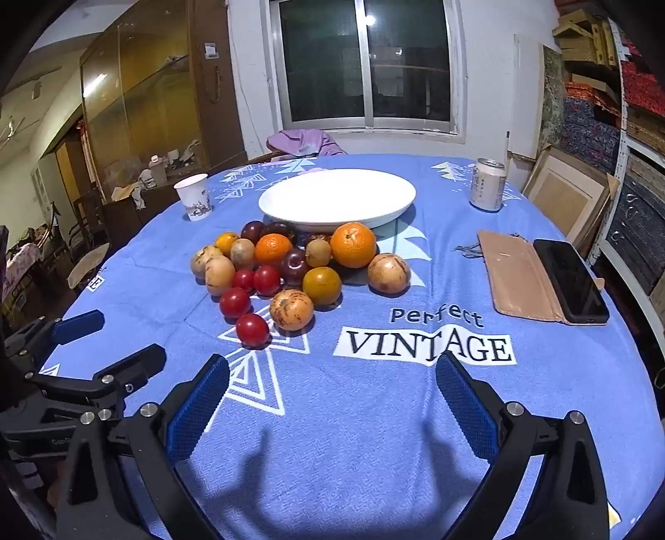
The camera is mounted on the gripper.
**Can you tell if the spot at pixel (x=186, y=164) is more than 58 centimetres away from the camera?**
Yes.

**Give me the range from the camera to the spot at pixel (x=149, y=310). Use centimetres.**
26.4 centimetres.

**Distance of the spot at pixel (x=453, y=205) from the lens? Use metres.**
0.418 metres.

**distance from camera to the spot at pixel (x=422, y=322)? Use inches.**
8.9 inches.

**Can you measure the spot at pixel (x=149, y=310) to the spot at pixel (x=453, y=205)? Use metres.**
0.509 metres.

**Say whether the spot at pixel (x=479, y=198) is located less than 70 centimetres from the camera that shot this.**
Yes.

